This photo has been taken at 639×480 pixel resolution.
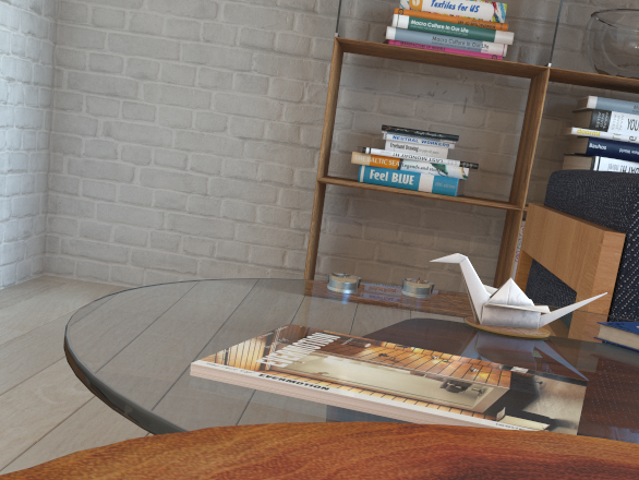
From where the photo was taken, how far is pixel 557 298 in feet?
6.96

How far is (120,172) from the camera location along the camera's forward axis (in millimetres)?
3584

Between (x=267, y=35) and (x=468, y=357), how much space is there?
8.60 feet

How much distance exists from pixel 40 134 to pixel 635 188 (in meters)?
2.36

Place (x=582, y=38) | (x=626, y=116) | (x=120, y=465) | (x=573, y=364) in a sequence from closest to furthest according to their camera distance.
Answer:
(x=120, y=465) → (x=573, y=364) → (x=626, y=116) → (x=582, y=38)

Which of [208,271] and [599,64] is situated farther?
[208,271]

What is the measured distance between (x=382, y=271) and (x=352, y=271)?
11cm

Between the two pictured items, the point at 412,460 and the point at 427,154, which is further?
the point at 427,154

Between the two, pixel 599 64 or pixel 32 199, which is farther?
pixel 32 199

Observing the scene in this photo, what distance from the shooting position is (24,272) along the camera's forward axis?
135 inches

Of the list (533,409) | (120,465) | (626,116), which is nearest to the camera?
(120,465)

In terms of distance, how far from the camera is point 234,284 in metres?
1.32

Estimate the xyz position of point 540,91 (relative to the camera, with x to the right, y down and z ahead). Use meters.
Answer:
(0.68, -0.45, 3.07)

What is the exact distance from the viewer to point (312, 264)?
10.8ft

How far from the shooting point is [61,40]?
11.7 ft

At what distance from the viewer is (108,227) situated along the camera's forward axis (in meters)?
3.61

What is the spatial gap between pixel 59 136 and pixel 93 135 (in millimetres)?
125

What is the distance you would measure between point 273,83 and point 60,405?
1776 millimetres

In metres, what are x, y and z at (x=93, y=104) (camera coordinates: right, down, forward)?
(-0.81, -0.47, 3.57)

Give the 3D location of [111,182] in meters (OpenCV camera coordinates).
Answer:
(-0.76, -0.20, 3.59)

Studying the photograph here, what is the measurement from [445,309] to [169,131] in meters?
2.36

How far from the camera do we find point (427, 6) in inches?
123

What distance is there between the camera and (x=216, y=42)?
3.52 m
